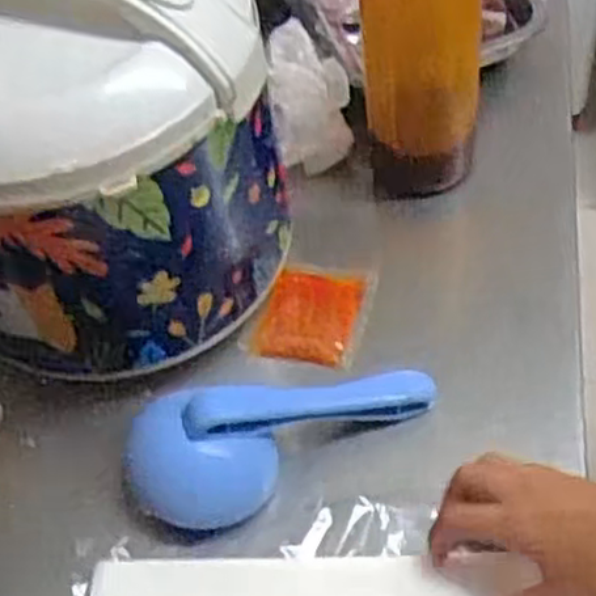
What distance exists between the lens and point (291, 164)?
0.740 metres

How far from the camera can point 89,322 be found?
1.947ft

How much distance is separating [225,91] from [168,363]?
0.194 meters

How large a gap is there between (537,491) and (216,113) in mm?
271

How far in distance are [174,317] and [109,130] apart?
13.3 centimetres

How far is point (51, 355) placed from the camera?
60.6cm

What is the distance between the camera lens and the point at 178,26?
516 mm

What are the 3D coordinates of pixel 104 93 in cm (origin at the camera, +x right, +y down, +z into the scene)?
(-10.2, -10.7, 52.1)

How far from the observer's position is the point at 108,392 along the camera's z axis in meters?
0.638

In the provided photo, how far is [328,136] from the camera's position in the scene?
74.7 cm

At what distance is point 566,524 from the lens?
18.53 inches

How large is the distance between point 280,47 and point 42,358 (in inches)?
13.33

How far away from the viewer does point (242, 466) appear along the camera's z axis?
1.914 ft

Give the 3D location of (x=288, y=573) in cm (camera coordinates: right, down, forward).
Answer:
(-0.6, 16.6, 55.4)

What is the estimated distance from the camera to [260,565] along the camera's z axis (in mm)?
559

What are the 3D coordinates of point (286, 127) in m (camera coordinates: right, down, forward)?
(-0.008, -0.130, 0.747)

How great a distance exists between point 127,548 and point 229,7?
12.80 inches

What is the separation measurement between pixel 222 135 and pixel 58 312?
151mm
